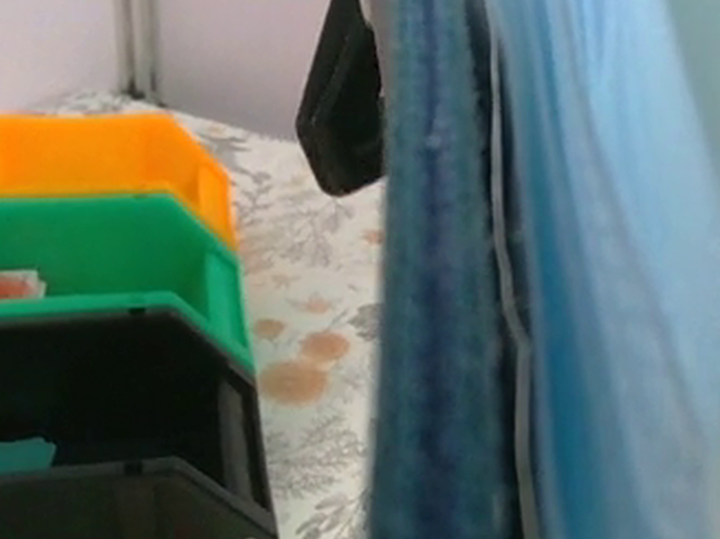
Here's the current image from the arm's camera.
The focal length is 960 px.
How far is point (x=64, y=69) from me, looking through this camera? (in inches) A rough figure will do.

36

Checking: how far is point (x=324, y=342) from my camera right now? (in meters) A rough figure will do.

0.60

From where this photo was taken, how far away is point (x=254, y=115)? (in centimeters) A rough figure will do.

94

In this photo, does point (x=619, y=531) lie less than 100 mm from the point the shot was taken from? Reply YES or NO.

YES.

